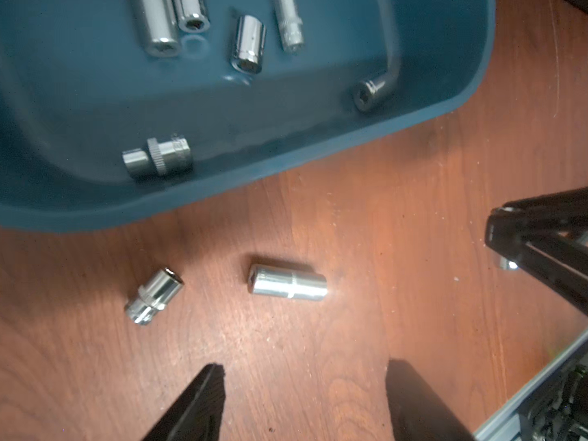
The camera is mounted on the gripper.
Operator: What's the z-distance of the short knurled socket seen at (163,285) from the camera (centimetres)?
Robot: 13.6 cm
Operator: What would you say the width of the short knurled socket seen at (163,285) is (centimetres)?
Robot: 1.5 cm
